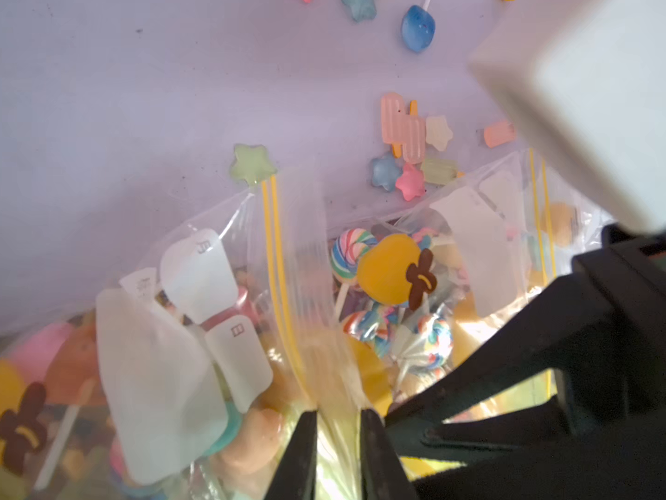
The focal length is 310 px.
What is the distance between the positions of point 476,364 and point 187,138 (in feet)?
0.47

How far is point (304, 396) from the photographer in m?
0.11

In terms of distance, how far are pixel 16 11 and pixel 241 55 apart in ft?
0.26

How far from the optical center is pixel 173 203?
0.14m

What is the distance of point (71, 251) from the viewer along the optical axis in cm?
12.3

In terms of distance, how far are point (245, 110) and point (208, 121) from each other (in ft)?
0.06

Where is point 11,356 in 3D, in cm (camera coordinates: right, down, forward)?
(-9.4, 2.9, 9.4)

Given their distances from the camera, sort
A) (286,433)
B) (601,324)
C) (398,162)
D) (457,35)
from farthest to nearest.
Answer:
(457,35)
(398,162)
(286,433)
(601,324)

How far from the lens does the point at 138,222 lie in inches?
5.22

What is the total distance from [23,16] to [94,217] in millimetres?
72

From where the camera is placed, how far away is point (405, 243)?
5.00 inches

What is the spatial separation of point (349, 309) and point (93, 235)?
105 mm

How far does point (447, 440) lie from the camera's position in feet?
0.35

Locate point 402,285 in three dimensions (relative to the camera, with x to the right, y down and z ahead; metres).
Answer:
(0.027, 0.013, 0.123)

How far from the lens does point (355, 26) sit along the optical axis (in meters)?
0.17

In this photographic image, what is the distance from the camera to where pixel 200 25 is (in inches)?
5.60

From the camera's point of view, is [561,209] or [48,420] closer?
[48,420]

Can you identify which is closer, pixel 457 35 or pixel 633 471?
pixel 633 471

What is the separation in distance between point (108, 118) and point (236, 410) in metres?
0.12

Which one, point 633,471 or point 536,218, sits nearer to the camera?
point 633,471

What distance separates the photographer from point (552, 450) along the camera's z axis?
6.8cm

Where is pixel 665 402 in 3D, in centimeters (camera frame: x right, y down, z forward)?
(7.9, 3.4, 7.2)

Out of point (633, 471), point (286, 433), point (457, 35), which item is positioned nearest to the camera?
point (633, 471)
